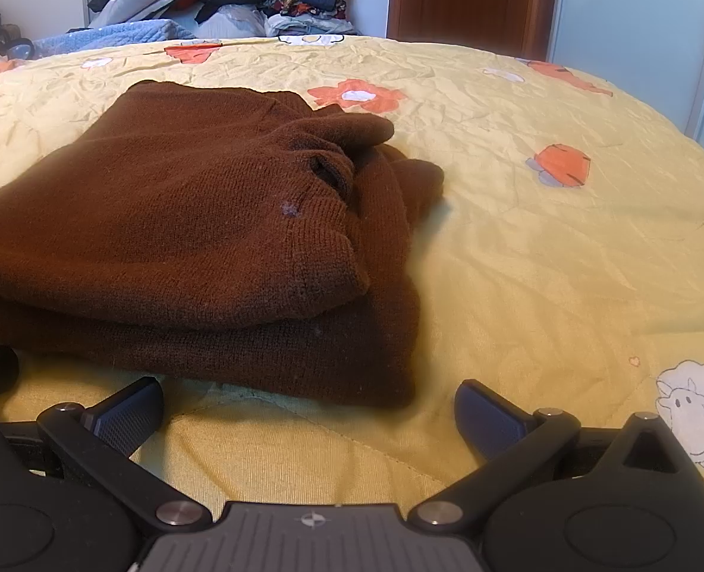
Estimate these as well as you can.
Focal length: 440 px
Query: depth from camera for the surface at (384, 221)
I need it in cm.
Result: 16.3
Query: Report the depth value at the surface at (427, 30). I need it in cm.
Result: 213.3
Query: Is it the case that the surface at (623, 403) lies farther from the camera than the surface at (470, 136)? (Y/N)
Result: N
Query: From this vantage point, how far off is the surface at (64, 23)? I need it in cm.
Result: 184.9
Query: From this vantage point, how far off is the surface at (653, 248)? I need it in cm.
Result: 23.6
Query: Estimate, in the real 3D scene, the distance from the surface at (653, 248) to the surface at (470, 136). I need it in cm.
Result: 17.1
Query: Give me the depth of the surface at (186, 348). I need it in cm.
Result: 12.9
